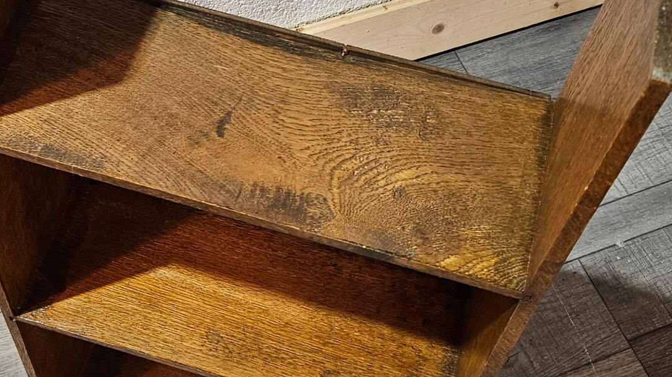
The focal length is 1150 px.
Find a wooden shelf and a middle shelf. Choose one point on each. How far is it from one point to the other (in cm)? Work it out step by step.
Wooden shelf: pixel (269, 125), depth ~ 88.3 cm
Middle shelf: pixel (255, 309), depth ~ 104.6 cm
Difference across the image ~ 17.3 cm
Depth difference = 104.6 - 88.3 = 16.3 cm
Distance = sqrt(difference across the image**2 + depth difference**2) = sqrt(17.3**2 + 16.3**2) = 23.8 cm
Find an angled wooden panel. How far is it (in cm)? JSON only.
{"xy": [591, 129], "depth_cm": 75.5}
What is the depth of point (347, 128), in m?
0.890
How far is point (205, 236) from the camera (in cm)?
108.3
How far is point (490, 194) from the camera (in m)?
0.863
